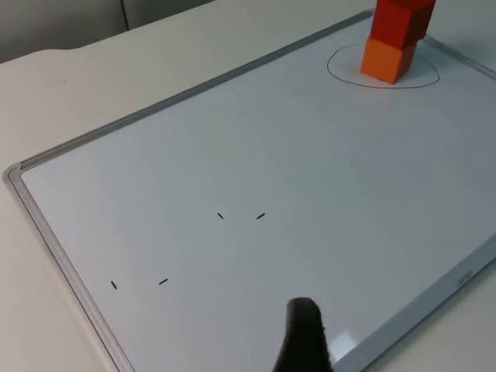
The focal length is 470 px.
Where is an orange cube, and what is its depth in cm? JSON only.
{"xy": [386, 63], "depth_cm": 61.4}
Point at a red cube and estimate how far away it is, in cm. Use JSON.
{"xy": [401, 21], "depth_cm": 56.7}
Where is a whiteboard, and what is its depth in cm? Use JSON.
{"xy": [291, 177], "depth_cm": 52.1}
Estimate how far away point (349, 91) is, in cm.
62.1
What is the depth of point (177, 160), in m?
0.543
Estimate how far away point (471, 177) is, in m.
0.519
